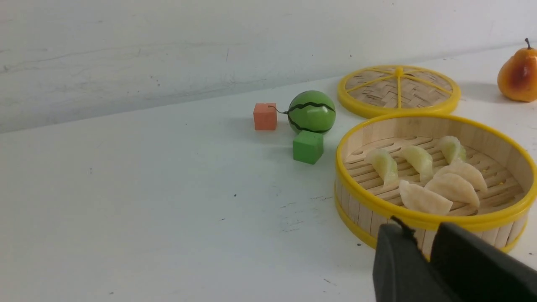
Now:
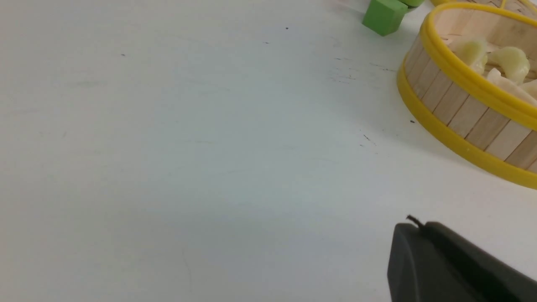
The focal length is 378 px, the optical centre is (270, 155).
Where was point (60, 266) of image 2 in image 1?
out of view
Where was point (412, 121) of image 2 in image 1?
[358, 244]
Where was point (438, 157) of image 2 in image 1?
hidden
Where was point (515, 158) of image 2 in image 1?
hidden
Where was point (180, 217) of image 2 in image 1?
out of view
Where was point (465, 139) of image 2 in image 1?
hidden
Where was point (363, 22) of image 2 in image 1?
[294, 158]
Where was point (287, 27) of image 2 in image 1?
[235, 193]
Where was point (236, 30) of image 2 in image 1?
[195, 217]
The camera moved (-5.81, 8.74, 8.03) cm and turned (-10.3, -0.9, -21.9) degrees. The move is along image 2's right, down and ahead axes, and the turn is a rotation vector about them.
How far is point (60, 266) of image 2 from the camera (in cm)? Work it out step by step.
Match in image 1: out of view, so can't triangulate
Estimated depth ≈ 19.6 cm
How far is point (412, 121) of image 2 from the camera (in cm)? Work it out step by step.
Match in image 1: (358, 244)
Lens distortion: small
Without the rotation = (358, 244) rotated by (10.3, 0.9, 21.9) degrees = (335, 203)
Disparity in y = 203 - 121 = 82 px
Pixels from centre = 203 - 155 = 48 px
Depth = (focal length · move down - pixels from centre · move ahead) / disparity = (378 · 8.74 - 48 · 8.03) / 82 = (3303.72 - 385.44) / 82 = 2918.28 / 82 = 35.6 cm
